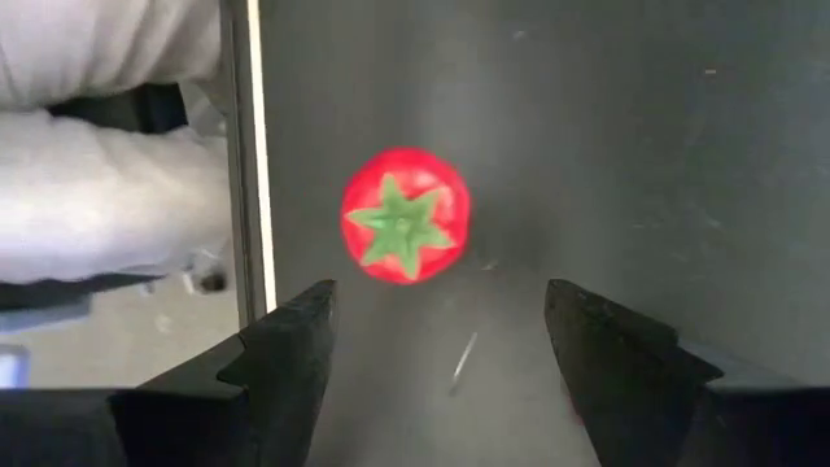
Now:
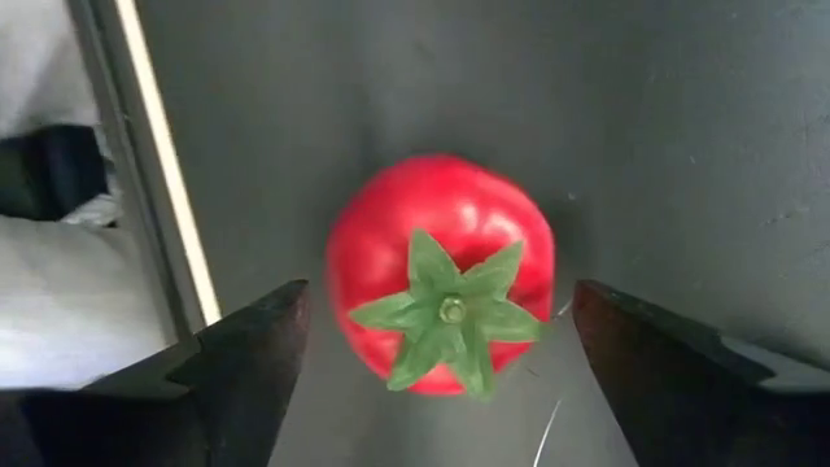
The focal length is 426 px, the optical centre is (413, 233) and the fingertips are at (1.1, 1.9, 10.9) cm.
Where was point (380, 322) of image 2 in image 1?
[363, 221]
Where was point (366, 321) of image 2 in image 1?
[356, 219]
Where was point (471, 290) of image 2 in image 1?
[411, 212]
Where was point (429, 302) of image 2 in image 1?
[390, 217]
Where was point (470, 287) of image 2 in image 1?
[411, 210]
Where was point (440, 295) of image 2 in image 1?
[397, 215]
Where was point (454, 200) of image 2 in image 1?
[413, 168]
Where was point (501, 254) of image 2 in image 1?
[428, 194]
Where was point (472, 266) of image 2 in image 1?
[414, 199]
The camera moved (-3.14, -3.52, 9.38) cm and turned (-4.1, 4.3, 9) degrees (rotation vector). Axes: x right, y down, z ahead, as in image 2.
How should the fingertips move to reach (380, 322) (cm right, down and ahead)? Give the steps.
Same point in image 1: (363, 221)
Lens distortion: small
Corrected for the turn = (363, 221) rotated by (4.1, -4.3, -9) degrees = (326, 201)
Parallax in y = 201 - 322 = -121 px
Pixels from centre = 201 - 233 = -32 px
Depth = (focal length * move down - pixels from centre * move ahead) / parallax = (426 * (-3.52) - (-32) * 9.38) / (-121) = (-1499.52 - (-300.16)) / (-121) = -1199.36 / (-121) = 9.9 cm
Right of the camera = (x - centre x) * depth / focal length = (380 - 413) * 9.9 / 426 = -0.8 cm
Down from the camera = (y - centre y) * depth / focal length = (322 - 233) * 9.9 / 426 = 2.1 cm
Offset = (right, down, depth) - fingertips = (-0.8, 2.1, 9.9) - (1.1, 1.9, 10.9) = (-1.9, 0.2, -1.0) cm
Would the fingertips close on that exact spot? yes
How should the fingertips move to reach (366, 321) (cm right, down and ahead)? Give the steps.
Same point in image 1: (356, 219)
Lens distortion: small
Corrected for the turn = (356, 219) rotated by (4.1, -4.3, -9) degrees = (319, 200)
Parallax in y = 200 - 321 = -121 px
Pixels from centre = 200 - 233 = -33 px
Depth = (focal length * move down - pixels from centre * move ahead) / parallax = (426 * (-3.52) - (-33) * 9.38) / (-121) = (-1499.52 - (-309.54)) / (-121) = -1189.98 / (-121) = 9.8 cm
Right of the camera = (x - centre x) * depth / focal length = (366 - 413) * 9.8 / 426 = -1.1 cm
Down from the camera = (y - centre y) * depth / focal length = (321 - 233) * 9.8 / 426 = 2.0 cm
Offset = (right, down, depth) - fingertips = (-1.1, 2.0, 9.8) - (1.1, 1.9, 10.9) = (-2.2, 0.1, -1.1) cm
Would the fingertips close on that exact spot? maybe
